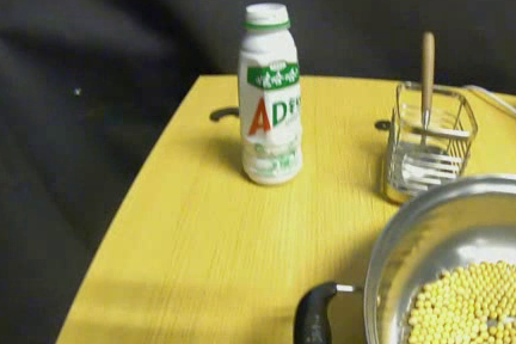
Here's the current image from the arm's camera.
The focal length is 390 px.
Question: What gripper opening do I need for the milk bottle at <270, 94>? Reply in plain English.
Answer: I'd put it at 5.4 cm.

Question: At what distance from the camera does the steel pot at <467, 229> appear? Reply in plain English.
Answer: It's roughly 31.3 cm from the lens.

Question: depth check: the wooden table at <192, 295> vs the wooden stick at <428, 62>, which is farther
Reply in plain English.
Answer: I'd go with the wooden stick.

